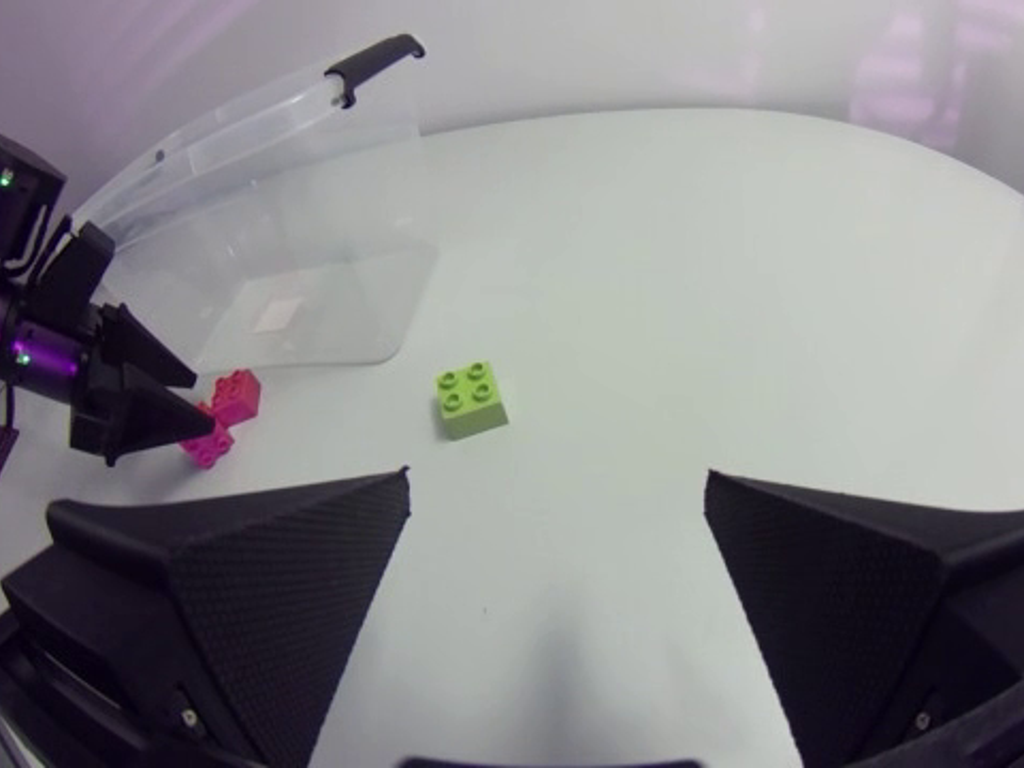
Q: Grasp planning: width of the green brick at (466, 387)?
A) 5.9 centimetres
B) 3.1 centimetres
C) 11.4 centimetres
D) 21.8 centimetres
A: B)
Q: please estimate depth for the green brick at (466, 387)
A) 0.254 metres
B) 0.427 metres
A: A)
